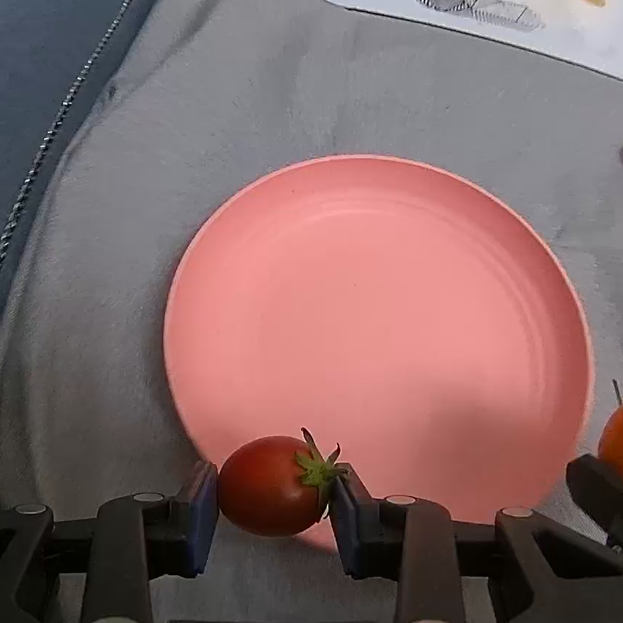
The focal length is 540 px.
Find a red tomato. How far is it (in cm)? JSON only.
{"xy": [273, 482], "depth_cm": 13.1}
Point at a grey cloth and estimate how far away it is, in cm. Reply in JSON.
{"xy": [256, 78], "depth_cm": 32.3}
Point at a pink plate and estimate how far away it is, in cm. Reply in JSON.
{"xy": [373, 303], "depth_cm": 25.9}
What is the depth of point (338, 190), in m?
0.28
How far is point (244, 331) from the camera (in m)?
0.25
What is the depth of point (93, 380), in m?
0.23
